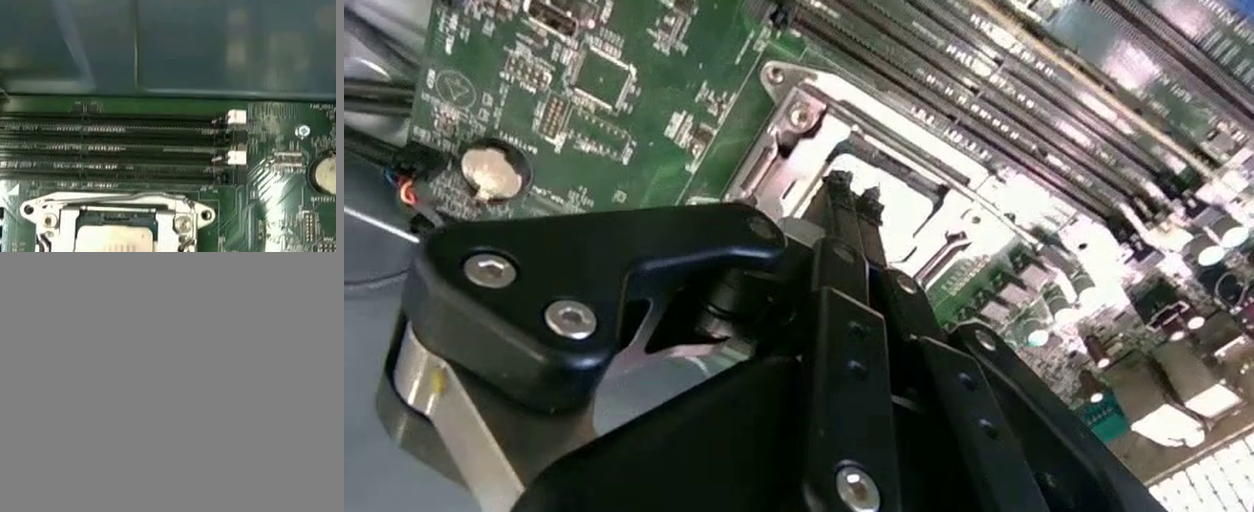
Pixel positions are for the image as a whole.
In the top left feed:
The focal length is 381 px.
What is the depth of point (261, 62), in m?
0.160
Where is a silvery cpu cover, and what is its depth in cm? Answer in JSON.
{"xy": [113, 209], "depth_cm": 19.6}
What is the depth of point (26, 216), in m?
0.200
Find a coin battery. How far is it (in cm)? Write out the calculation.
Location: (330, 175)
Endpoints: (330, 153), (330, 195)
Size in the image = 195 − 153 = 42 px
True size ≈ 2.2 cm
Distance from the camera = focal length × true size ÷ size in the image = 381 × 2.2 ÷ 42 = 20.0 cm
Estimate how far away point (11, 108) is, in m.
0.207
